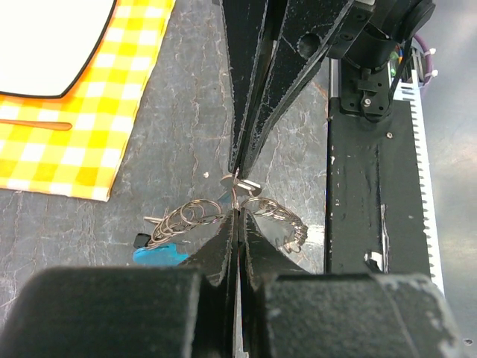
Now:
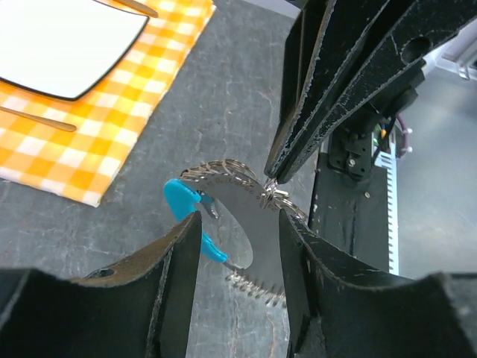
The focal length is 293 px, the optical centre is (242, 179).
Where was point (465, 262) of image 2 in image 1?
out of view
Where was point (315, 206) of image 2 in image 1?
[332, 158]
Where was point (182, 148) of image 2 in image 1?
[181, 124]
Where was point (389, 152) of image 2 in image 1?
[410, 81]
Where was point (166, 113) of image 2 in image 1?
[158, 90]
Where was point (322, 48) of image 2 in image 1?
moved
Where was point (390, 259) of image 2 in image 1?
[423, 200]
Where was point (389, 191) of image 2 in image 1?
[415, 126]
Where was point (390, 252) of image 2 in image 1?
[423, 193]
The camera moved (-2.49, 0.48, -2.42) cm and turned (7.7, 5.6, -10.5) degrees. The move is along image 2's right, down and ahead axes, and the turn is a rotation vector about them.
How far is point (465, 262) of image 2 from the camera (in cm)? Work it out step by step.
In image 1: out of view, so can't triangulate
Depth: about 41.3 cm
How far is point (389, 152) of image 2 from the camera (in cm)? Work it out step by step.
In image 1: (410, 81)
Lens distortion: small
Corrected for the turn = (410, 81) rotated by (-7.7, -5.6, 10.5) degrees = (380, 154)
Parallax in x = 380 - 389 = -9 px, too small to triangulate
Depth: about 48.6 cm
